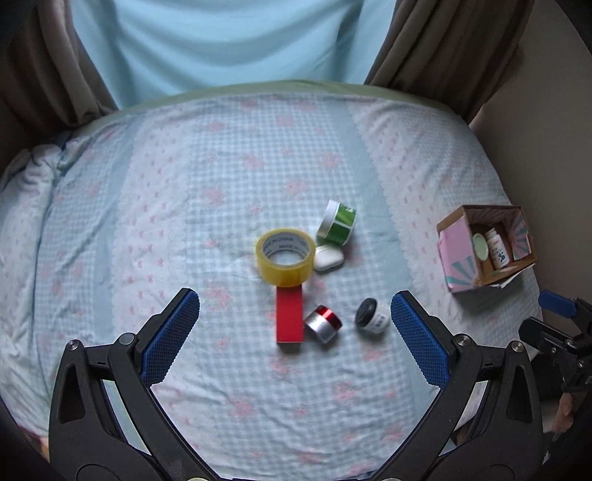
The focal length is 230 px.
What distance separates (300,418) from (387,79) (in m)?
1.05

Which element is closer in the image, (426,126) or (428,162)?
(428,162)

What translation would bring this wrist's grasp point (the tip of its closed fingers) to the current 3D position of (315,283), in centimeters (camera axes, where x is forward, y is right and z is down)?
(26.0, 3.6, 6.5)

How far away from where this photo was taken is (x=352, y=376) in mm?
323

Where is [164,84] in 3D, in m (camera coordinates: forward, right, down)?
(0.695, -0.546, -0.596)

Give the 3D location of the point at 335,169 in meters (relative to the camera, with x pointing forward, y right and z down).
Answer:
(0.495, 0.088, -0.129)

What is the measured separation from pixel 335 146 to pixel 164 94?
2.588ft

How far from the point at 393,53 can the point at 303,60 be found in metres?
0.37

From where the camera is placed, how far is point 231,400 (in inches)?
11.25

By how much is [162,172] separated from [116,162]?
0.17m

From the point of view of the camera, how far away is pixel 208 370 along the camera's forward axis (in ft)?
1.00

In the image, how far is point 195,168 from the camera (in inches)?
17.93

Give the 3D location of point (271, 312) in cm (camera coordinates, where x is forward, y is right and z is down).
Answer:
(36.4, -4.1, 14.3)

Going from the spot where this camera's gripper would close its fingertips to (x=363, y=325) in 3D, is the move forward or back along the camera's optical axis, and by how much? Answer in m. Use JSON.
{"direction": "forward", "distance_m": 0.207}

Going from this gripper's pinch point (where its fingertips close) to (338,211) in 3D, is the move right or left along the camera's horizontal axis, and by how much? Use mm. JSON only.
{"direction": "right", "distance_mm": 74}

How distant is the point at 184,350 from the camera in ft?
1.02

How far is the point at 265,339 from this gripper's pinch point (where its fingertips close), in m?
0.26

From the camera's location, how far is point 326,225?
1.257ft

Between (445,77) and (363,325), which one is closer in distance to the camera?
(363,325)

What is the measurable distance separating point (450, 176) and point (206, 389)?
2.525ft

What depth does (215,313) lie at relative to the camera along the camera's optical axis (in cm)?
34.7

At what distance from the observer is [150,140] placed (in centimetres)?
47.5

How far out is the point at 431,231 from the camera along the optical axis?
0.46 meters

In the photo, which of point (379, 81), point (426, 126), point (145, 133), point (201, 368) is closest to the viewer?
point (201, 368)

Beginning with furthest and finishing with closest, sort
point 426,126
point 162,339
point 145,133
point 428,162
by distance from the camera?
1. point 426,126
2. point 428,162
3. point 145,133
4. point 162,339

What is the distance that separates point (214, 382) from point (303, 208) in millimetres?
364
